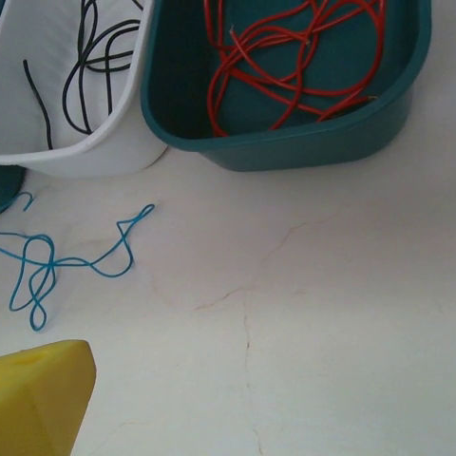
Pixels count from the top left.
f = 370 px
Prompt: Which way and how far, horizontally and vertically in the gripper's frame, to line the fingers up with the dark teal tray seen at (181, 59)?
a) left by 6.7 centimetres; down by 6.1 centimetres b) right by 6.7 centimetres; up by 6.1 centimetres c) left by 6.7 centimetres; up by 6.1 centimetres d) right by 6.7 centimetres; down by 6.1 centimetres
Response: c)

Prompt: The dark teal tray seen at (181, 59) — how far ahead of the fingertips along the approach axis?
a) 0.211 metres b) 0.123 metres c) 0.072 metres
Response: a)

